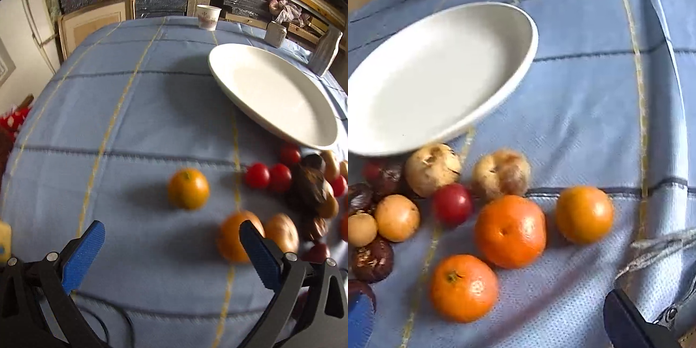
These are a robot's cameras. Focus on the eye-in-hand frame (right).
the strap at pixel x=672, y=244 distance from viewpoint: 6.7 inches
measured depth of the empty white plate at pixel x=435, y=81: 13.9 inches
width of the orange at pixel x=463, y=287 in scene: 1.7 inches
the orange at pixel x=463, y=287 observed depth: 7.5 inches
